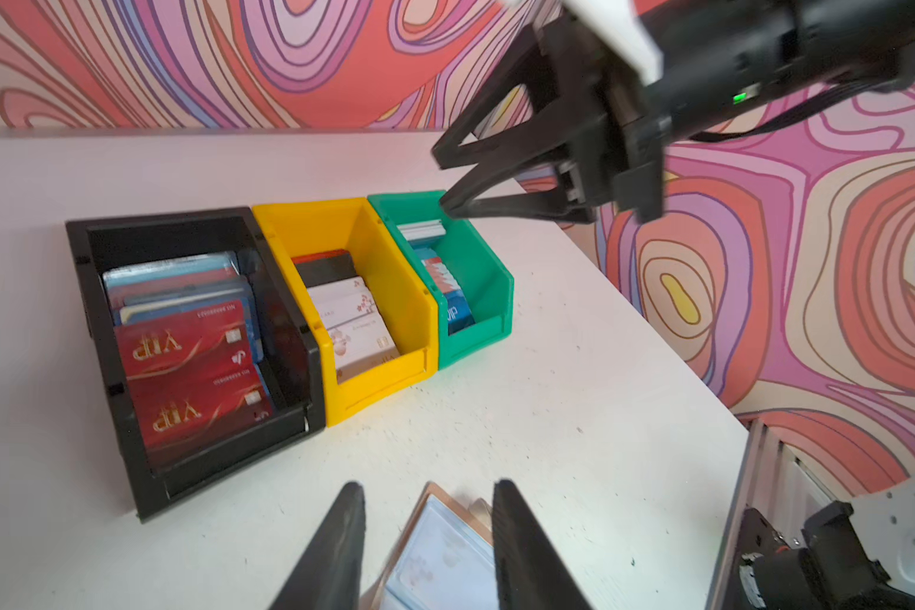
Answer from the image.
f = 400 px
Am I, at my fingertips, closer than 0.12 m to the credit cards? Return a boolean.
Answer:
False
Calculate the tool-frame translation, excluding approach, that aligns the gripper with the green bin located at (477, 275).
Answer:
Right 0.061 m; down 0.122 m.
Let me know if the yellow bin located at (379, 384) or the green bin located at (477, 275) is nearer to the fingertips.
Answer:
The yellow bin.
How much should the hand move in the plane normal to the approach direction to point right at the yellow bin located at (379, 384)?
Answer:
Left 0.040 m; down 0.138 m.
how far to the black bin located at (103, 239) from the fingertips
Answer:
Approx. 0.308 m.
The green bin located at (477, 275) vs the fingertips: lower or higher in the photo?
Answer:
Higher.
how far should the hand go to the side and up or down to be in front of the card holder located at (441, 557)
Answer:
Right 0.011 m; down 0.226 m.
